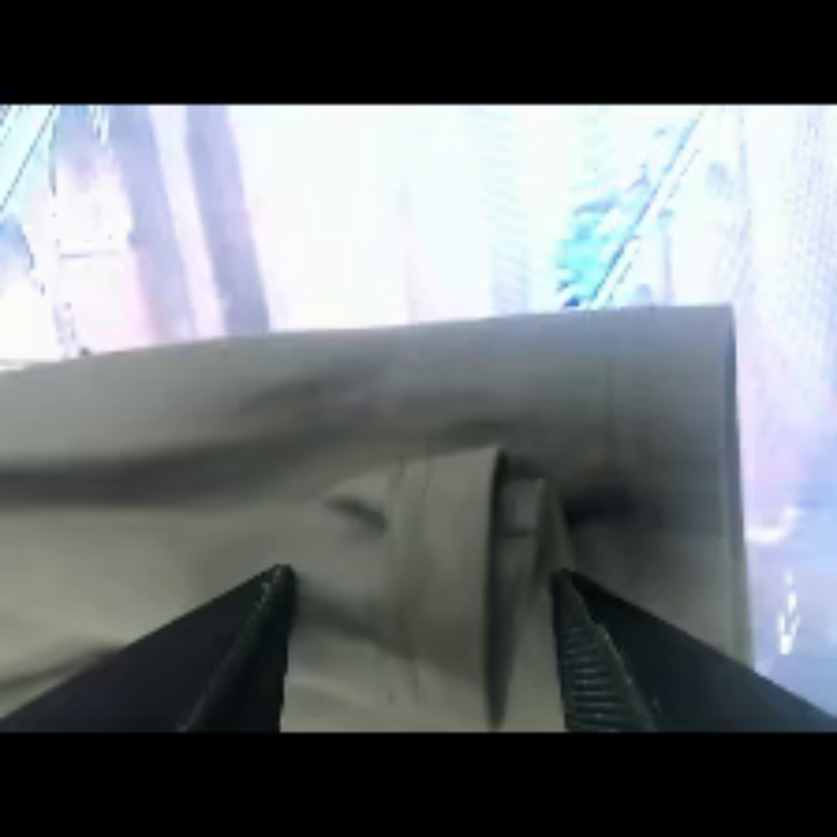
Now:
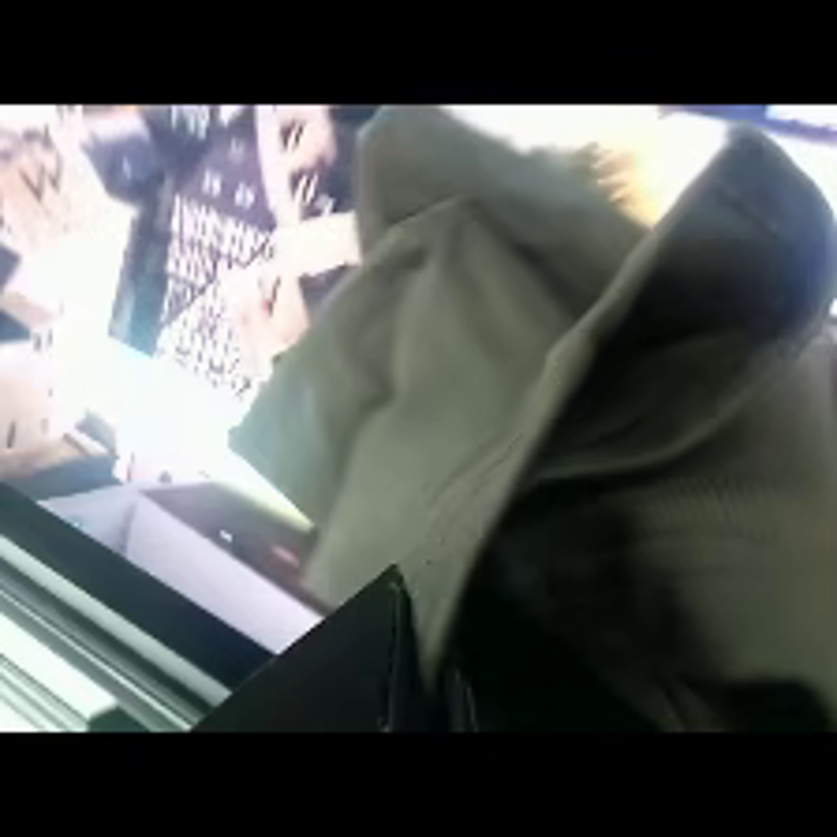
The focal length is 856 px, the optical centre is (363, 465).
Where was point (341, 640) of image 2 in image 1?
on the gripper
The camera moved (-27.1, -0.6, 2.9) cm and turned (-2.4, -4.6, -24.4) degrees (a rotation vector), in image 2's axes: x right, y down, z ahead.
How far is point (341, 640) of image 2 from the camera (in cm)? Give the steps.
Match in image 1: it moves with the camera, so can't triangulate
Depth by eye ≈ 12.7 cm
